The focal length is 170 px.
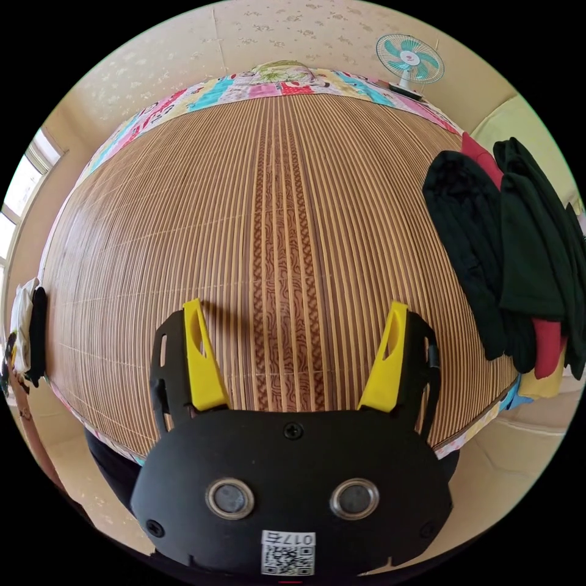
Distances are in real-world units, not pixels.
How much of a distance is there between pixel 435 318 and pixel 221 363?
0.666ft

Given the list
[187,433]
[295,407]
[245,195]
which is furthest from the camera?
[245,195]

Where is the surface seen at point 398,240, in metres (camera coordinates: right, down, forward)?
(0.108, -0.061, 0.150)

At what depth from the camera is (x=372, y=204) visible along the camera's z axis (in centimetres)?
16.0

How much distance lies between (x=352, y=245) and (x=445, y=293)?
11.6cm

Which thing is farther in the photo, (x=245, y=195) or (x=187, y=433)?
(x=245, y=195)

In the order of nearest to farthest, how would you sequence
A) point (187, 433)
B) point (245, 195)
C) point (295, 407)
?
point (187, 433)
point (295, 407)
point (245, 195)

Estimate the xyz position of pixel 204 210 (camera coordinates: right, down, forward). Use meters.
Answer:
(-0.102, -0.102, 0.164)

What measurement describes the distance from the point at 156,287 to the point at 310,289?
15.8 centimetres

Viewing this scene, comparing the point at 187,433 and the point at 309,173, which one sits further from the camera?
the point at 309,173

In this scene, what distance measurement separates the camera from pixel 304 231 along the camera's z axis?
154 mm

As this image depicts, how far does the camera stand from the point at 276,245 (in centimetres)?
15.1

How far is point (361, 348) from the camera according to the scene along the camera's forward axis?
0.428 ft

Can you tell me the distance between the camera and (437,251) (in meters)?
0.149

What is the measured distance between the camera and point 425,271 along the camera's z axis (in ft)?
0.471

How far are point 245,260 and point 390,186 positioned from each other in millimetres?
196

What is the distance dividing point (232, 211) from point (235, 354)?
143 mm

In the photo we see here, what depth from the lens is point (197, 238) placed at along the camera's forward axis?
0.156m

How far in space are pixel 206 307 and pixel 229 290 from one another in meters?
0.026

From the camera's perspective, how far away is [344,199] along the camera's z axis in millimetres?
162

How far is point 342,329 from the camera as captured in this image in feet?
0.441

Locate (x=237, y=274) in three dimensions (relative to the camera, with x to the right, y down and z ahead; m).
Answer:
(-0.050, -0.023, 0.146)
